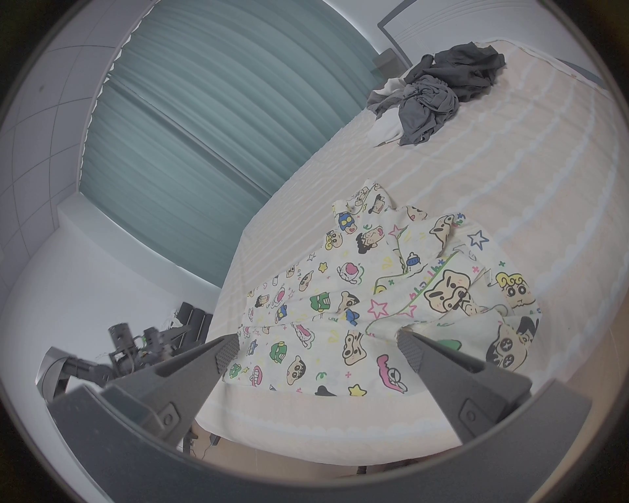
I'd like to know the distance between the surface at x=309, y=304 and the surface at x=337, y=146.
=> Just about 84.9 centimeters.
Quick one: depth of the surface at x=205, y=321?
=> The surface at x=205, y=321 sits about 188.1 centimeters away.
From this vantage point, how far off is the surface at x=331, y=176?
=> It's roughly 64.1 centimeters from the lens.
What is the distance between the surface at x=205, y=321 and the surface at x=331, y=176, measured point to point?
=> I get 227.2 centimeters.
Please give distance of the surface at x=204, y=151 from the surface at x=233, y=167.
=> Close to 31.2 centimeters.
Distance of the surface at x=233, y=167 from the lens?
=> Approximately 138.8 centimeters.
